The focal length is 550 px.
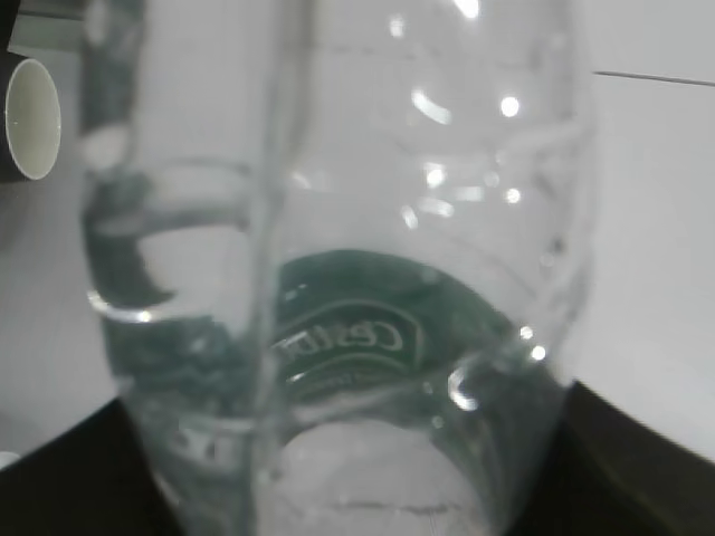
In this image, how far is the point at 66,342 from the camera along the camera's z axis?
40.5 cm

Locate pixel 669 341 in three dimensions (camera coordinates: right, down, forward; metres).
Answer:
(0.219, 0.066, 0.391)

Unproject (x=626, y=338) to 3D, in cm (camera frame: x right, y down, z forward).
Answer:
(19.1, 6.6, 39.7)

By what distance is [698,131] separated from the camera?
41.1cm

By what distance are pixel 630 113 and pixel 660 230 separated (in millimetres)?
93

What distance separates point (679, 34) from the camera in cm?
42.4

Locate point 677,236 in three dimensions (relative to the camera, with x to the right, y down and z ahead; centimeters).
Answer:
(23.1, -0.8, 40.2)

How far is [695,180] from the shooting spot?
1.332 feet

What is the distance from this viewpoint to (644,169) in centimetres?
41.5

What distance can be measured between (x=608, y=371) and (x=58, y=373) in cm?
39.1

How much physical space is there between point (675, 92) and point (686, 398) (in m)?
0.226

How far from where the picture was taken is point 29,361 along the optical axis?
1.215ft

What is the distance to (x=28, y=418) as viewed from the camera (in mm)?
356

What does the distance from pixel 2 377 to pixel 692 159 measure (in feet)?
1.627

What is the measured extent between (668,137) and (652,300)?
0.406ft

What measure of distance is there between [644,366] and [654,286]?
0.058m

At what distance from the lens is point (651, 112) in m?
0.420

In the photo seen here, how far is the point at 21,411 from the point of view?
352mm
